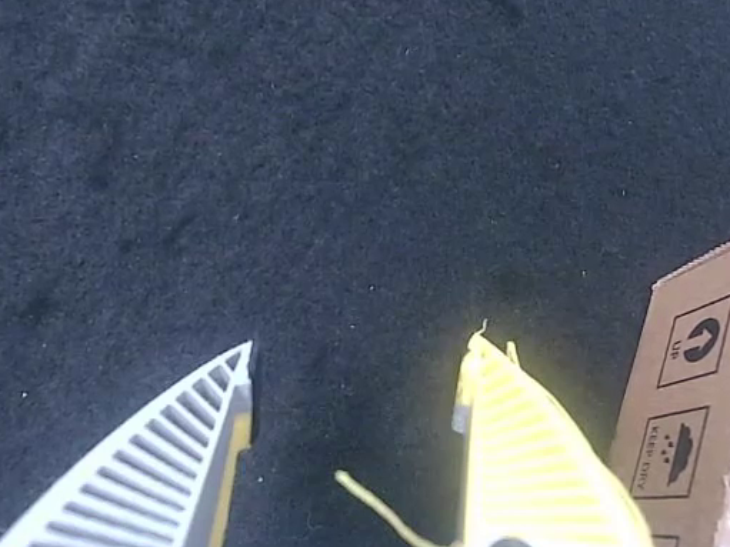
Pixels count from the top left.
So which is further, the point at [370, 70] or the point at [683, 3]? point at [683, 3]
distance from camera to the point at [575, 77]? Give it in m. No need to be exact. 0.22
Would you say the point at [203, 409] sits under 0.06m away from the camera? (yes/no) No
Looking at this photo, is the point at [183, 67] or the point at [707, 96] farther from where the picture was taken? point at [707, 96]
